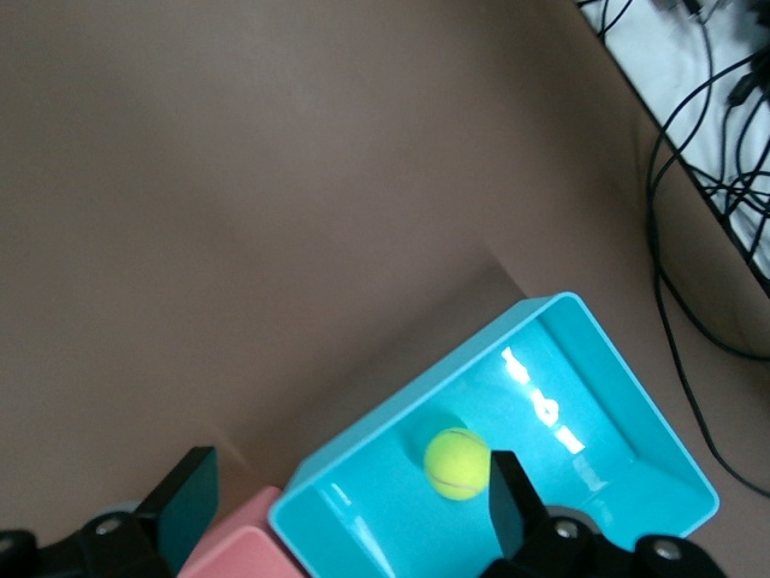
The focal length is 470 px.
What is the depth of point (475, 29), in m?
0.47
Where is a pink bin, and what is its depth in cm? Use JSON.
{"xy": [238, 548], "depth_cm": 38.9}
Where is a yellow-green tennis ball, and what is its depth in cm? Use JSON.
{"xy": [455, 454], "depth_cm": 42.5}
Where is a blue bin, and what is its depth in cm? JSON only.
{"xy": [542, 384], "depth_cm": 49.3}
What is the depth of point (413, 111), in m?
0.47
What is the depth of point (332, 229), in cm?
47.4
